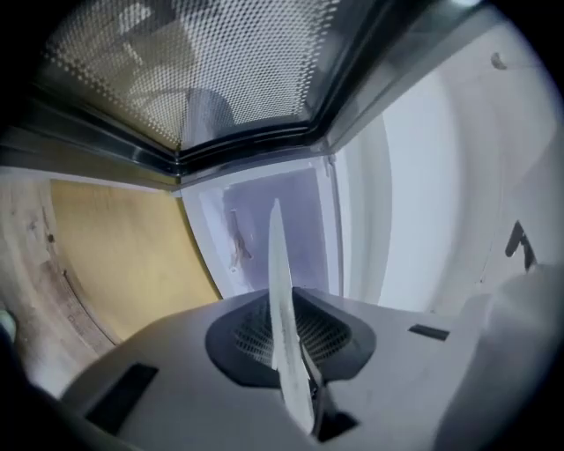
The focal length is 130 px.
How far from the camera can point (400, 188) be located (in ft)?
1.819

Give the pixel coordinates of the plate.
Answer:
(275, 255)

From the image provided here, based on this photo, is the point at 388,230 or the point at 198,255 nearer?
the point at 198,255

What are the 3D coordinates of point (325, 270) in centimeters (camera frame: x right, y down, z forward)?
(7.9, 8.8, 23.4)

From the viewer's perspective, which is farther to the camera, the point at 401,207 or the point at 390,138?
the point at 401,207

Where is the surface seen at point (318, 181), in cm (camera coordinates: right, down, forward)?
(5.1, -6.2, 18.5)

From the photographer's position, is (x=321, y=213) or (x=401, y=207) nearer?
(x=321, y=213)

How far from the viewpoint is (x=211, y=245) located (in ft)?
0.649

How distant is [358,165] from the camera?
2.147 feet

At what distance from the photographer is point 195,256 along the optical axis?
0.635ft

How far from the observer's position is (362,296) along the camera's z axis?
0.932 m

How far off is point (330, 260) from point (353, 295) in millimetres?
989

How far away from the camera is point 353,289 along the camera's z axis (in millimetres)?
898

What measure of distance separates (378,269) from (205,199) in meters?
0.969

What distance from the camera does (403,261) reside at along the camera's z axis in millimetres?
700

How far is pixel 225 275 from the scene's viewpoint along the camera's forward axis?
0.693 feet

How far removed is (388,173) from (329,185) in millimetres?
609

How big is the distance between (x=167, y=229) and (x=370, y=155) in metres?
0.892
